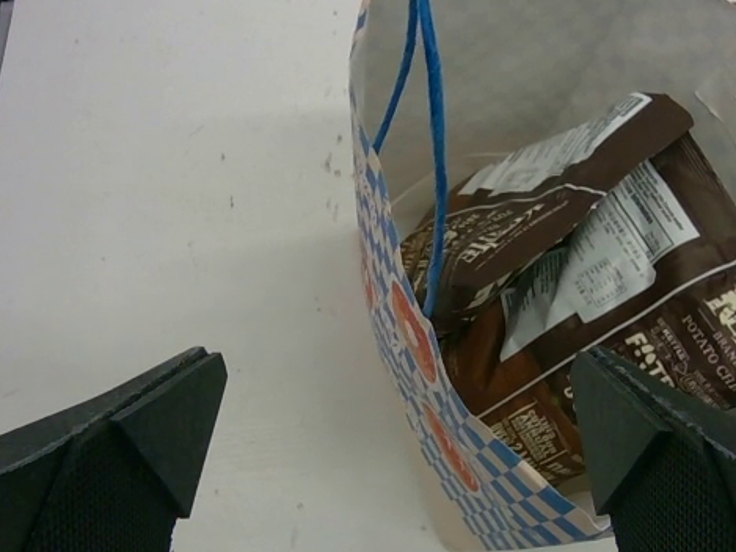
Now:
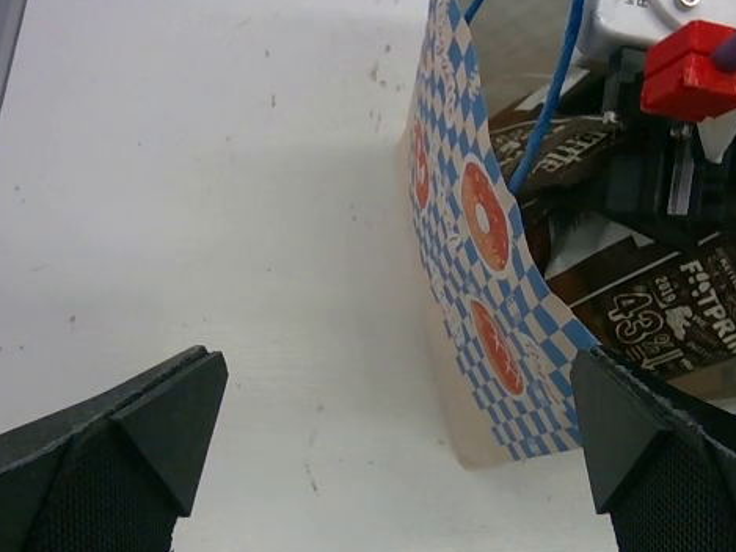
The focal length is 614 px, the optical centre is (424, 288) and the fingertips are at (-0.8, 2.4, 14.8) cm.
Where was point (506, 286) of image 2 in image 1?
[438, 400]
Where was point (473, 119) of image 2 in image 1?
[389, 240]
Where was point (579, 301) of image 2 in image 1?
[533, 382]
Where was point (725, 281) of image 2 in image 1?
[670, 351]
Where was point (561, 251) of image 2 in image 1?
[512, 332]
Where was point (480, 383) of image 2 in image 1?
[445, 476]
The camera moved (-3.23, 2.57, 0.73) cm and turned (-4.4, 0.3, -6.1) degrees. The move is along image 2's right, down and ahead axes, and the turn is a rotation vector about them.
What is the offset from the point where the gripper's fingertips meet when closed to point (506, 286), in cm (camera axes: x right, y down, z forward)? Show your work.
In image 1: (438, 400)
Lens distortion: small
Corrected for the turn = (438, 400) rotated by (4.4, -0.3, 6.1) degrees = (425, 353)
Parallax in x = 425 − 506 = -81 px
Pixels from centre = 425 − 424 = 1 px
Depth = (focal length × move right − pixels from centre × move ahead) ÷ parallax = (614 × (-3.23) − 1 × 0.73) ÷ (-81) = (-1983.22 − 0.73) ÷ (-81) = -1983.95 ÷ (-81) = 24.5 cm
Right of the camera = (x − centre x) × depth ÷ focal length = (506 − 424) × 24.5 ÷ 614 = 3.3 cm
Down from the camera = (y − centre y) × depth ÷ focal length = (286 − 288) × 24.5 ÷ 614 = -0.1 cm
Offset = (right, down, depth) − fingertips = (3.3, -0.1, 24.5) − (-0.8, 2.4, 14.8) = (4.1, -2.5, 9.7) cm
Between the fingers? no
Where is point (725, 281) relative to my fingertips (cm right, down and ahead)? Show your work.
In image 1: (670, 351)
Lens distortion: small
Corrected for the turn = (670, 351) rotated by (4.4, -0.3, 6.1) degrees = (659, 329)
Parallax in x = 659 − 725 = -66 px
Pixels from centre = 659 − 424 = 235 px
Depth = (focal length × move right − pixels from centre × move ahead) ÷ parallax = (614 × (-3.23) − 235 × 0.73) ÷ (-66) = (-1983.22 − 171.55) ÷ (-66) = -2154.77 ÷ (-66) = 32.6 cm
Right of the camera = (x − centre x) × depth ÷ focal length = (725 − 424) × 32.6 ÷ 614 = 16.0 cm
Down from the camera = (y − centre y) × depth ÷ focal length = (281 − 288) × 32.6 ÷ 614 = -0.4 cm
Offset = (right, down, depth) − fingertips = (16.0, -0.4, 32.6) − (-0.8, 2.4, 14.8) = (16.8, -2.8, 17.8) cm
Between the fingers? no
